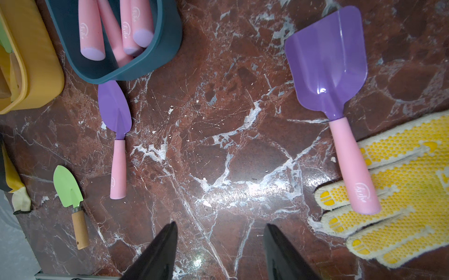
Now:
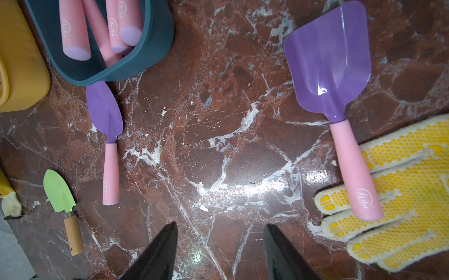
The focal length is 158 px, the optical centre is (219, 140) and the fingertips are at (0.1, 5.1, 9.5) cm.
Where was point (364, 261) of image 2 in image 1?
[364, 257]
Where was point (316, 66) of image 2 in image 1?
[316, 66]
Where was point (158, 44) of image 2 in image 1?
[167, 46]
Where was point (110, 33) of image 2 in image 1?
[124, 35]
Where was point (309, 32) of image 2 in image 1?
[309, 35]
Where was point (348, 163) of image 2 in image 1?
[346, 159]
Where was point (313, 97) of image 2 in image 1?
[313, 96]
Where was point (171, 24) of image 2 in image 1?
[179, 28]
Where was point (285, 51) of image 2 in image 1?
[286, 53]
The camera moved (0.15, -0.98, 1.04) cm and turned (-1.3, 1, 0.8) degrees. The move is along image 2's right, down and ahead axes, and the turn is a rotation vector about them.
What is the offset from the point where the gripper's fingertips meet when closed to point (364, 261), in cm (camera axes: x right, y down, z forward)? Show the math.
Same point in image 1: (364, 257)
Lens distortion: small
With the camera's turn undone = (364, 257) rotated by (1.3, -1, -0.8) degrees = (358, 248)
Disparity in y = 248 - 261 = -13 px
Pixels from centre = 248 - 140 = 108 px
Depth = (focal length * move down - pixels from centre * move ahead) / disparity = (158 * (-0.98) - 108 * 1.04) / (-13) = (-154.84 - 112.32) / (-13) = -267.16 / (-13) = 20.6 cm
Right of the camera: about 19.0 cm
Down from the camera: about 14.8 cm
From the fingertips = (right, down, depth) - fingertips = (19.0, 14.8, 20.6) - (0.1, 5.1, 9.5) = (18.9, 9.7, 11.1) cm
Between the fingers? no
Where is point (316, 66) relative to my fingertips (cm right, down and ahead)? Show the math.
Same point in image 1: (316, 66)
Lens distortion: small
With the camera's turn undone = (316, 66) rotated by (1.3, -1, -0.8) degrees = (312, 61)
Disparity in y = 61 - 66 = -5 px, too small to triangulate
Depth by eye: about 16.7 cm
Right of the camera: about 10.3 cm
Down from the camera: about -7.3 cm
From the fingertips = (right, down, depth) - fingertips = (10.3, -7.3, 16.7) - (0.1, 5.1, 9.5) = (10.2, -12.4, 7.2) cm
Between the fingers? no
